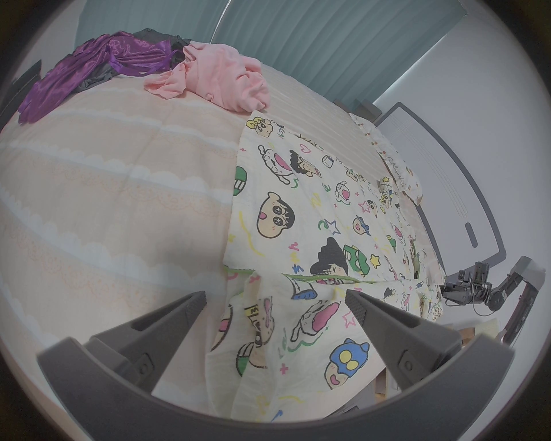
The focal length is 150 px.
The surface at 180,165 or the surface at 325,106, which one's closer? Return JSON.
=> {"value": "surface at 180,165"}
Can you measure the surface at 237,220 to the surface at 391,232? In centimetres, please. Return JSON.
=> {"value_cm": 34.4}
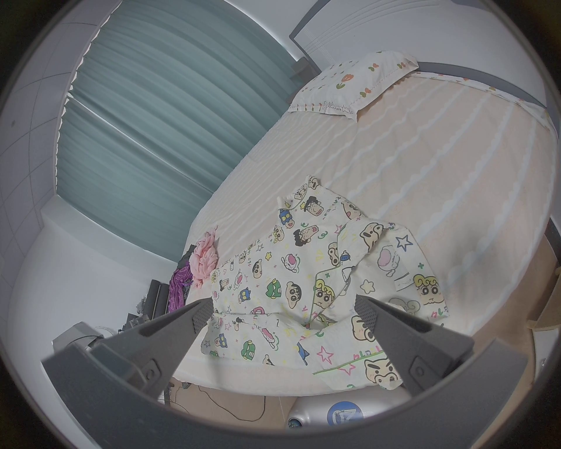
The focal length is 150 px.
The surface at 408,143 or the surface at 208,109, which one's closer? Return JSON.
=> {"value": "surface at 408,143"}
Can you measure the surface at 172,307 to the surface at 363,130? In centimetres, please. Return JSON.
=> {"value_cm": 114.1}
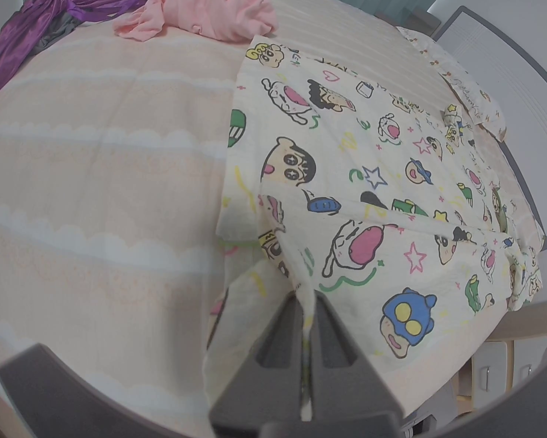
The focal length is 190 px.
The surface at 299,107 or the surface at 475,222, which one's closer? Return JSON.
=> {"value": "surface at 299,107"}
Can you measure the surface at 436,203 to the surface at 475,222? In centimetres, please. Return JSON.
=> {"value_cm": 10.1}
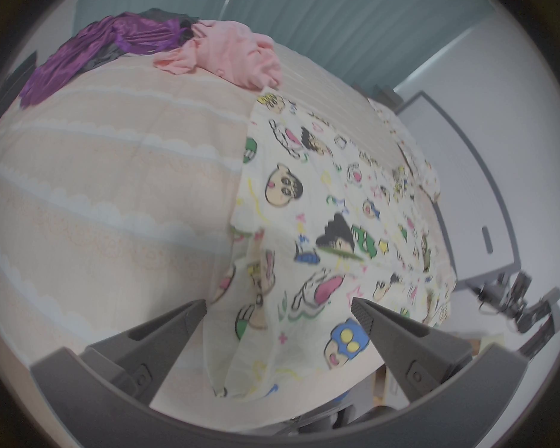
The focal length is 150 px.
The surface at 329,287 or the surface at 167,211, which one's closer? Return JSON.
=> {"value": "surface at 167,211"}
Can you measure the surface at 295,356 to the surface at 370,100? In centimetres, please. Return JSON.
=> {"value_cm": 135.9}
